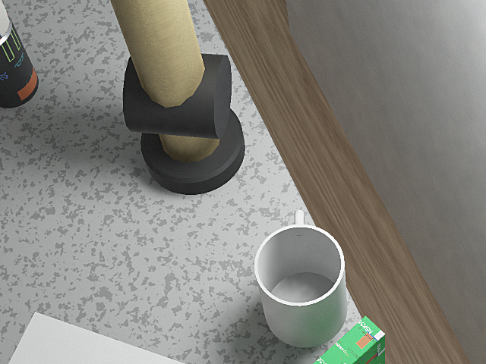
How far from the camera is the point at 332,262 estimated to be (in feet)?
3.66

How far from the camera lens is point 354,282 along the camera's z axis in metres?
2.01

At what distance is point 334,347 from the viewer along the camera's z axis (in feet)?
3.41

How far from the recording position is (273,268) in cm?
113.1

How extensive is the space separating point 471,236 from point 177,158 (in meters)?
0.57

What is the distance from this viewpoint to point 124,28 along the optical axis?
1.02m

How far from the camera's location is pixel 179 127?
3.722ft

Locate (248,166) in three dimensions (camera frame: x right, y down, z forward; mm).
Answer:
(7, -18, 1248)

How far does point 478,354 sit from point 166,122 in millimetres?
919

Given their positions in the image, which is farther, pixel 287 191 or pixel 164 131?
pixel 287 191

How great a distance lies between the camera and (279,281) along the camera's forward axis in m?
1.17

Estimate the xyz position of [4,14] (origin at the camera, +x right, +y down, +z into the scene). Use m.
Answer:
(-0.268, -0.188, 1.212)

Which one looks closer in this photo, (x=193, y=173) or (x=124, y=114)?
(x=124, y=114)

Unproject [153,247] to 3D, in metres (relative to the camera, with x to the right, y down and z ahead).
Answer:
(-0.101, 0.073, 1.209)

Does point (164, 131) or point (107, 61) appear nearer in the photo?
point (164, 131)

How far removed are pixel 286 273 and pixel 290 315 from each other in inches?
4.21

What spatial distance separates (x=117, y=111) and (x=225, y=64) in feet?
0.69

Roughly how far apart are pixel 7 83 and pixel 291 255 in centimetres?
41.0

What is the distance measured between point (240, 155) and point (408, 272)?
857mm

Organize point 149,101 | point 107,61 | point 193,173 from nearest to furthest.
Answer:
point 149,101, point 193,173, point 107,61

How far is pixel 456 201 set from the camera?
160.1 centimetres

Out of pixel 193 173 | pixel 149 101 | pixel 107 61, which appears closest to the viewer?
pixel 149 101

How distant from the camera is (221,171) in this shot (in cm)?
121.2
